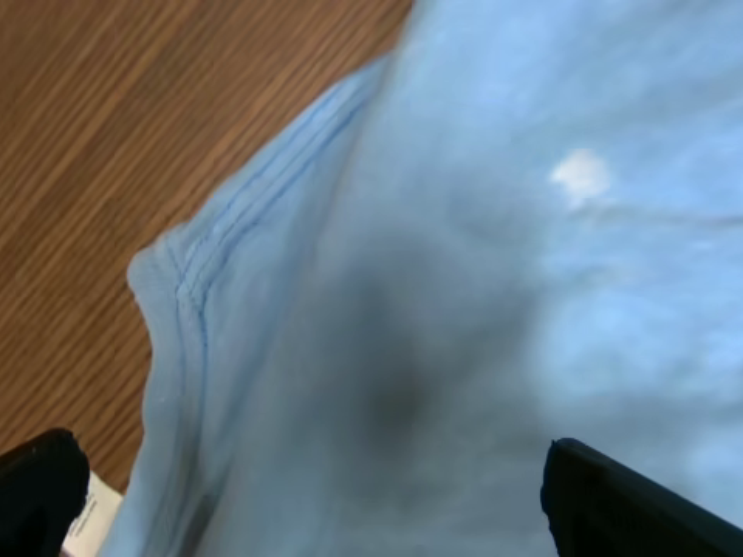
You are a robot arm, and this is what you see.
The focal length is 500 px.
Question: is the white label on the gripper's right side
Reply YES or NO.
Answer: NO

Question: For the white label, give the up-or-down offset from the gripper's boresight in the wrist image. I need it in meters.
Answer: 0.074 down

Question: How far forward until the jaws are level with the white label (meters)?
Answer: 0.040

